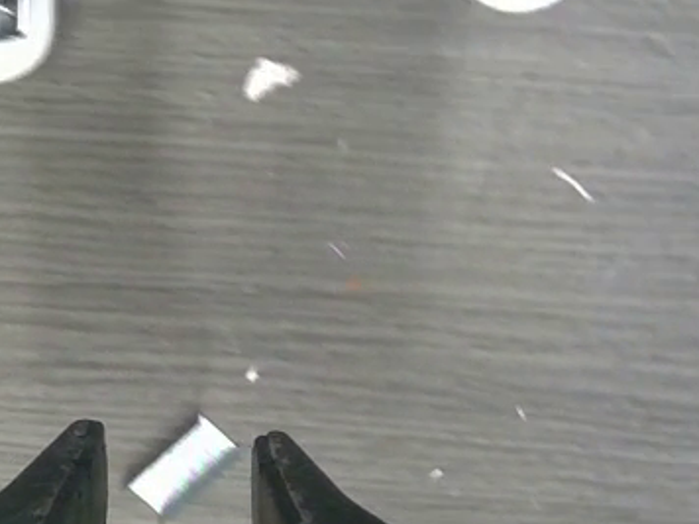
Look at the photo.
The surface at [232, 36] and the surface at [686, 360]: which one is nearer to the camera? the surface at [232, 36]
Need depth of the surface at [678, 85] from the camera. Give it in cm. approximately 18.1 cm
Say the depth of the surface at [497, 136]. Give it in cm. approximately 17.9 cm
